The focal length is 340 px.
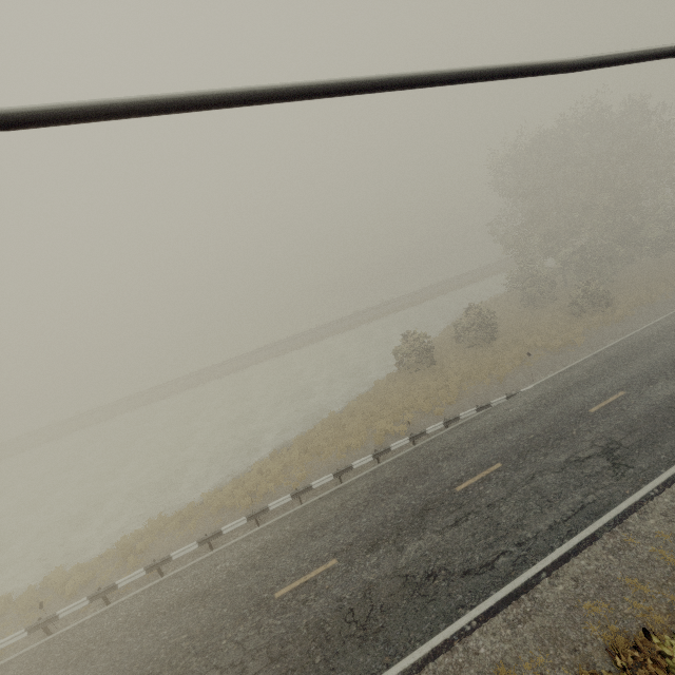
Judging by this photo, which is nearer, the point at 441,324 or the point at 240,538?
the point at 240,538

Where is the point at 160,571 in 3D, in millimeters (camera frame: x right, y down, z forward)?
(-7062, 9339, 13492)

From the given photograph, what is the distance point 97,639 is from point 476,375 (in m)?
21.1

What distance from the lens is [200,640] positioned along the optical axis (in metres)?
10.4

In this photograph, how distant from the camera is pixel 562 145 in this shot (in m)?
27.3

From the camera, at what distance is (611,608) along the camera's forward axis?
8.37 m

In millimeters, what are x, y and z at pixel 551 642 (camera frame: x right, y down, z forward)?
(5137, 7344, 8117)

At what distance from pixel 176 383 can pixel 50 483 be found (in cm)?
1584

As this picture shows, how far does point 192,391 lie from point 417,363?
28.2 metres

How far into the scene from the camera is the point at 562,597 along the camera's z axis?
8.93 metres

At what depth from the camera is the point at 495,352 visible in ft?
79.2

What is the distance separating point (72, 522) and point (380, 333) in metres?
30.6

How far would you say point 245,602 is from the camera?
11.2 metres

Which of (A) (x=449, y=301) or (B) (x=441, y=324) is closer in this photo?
(B) (x=441, y=324)

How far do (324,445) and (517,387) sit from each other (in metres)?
11.4

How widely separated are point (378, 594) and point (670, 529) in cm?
865

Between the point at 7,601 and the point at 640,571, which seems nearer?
the point at 640,571

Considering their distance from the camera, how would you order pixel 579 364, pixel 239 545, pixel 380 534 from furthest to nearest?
1. pixel 579 364
2. pixel 239 545
3. pixel 380 534

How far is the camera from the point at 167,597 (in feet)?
40.5

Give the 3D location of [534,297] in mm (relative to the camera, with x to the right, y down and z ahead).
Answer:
(17439, -3506, 29922)

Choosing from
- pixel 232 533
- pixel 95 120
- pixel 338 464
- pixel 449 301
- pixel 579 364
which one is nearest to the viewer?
pixel 95 120

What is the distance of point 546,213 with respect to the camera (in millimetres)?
30000
